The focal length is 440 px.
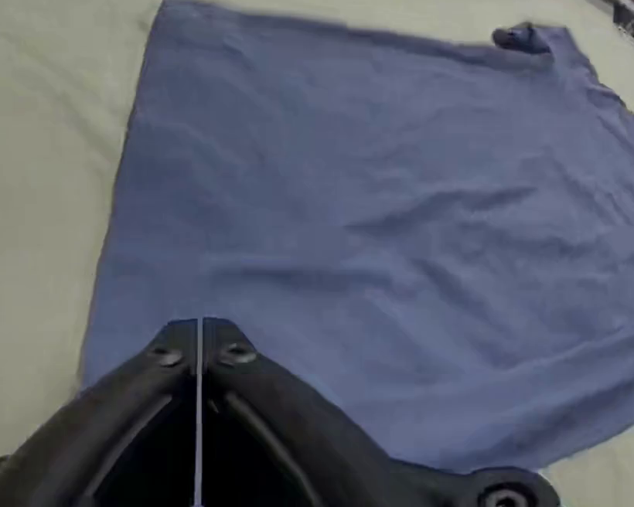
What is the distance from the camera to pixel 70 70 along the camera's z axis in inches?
10.88

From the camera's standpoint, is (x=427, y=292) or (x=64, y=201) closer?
(x=64, y=201)

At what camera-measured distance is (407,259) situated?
284 mm

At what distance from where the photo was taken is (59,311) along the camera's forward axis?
19.7 cm

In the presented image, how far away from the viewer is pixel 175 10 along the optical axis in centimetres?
35.6

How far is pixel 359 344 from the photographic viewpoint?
0.796 feet

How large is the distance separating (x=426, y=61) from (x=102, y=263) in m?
0.38

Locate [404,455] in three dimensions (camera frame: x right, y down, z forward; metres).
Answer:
(0.049, 0.104, 0.217)

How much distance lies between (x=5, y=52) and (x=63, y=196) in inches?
6.48

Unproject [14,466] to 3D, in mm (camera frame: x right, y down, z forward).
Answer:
(-47, 41, 60)

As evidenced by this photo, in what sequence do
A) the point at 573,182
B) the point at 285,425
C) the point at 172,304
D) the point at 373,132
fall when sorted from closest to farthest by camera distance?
the point at 285,425, the point at 172,304, the point at 373,132, the point at 573,182

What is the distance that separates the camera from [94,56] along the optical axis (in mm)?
294

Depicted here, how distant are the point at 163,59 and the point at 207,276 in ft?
0.65

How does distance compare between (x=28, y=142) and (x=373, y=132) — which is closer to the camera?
(x=28, y=142)

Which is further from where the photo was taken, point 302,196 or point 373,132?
point 373,132

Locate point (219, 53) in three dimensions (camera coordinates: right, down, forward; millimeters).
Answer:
(-78, -168, 338)

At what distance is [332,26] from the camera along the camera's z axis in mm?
418

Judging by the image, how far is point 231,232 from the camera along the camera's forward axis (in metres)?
0.25

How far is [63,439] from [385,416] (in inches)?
7.29

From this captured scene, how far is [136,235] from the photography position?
233mm

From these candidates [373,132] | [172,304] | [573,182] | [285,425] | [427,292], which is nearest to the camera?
[285,425]
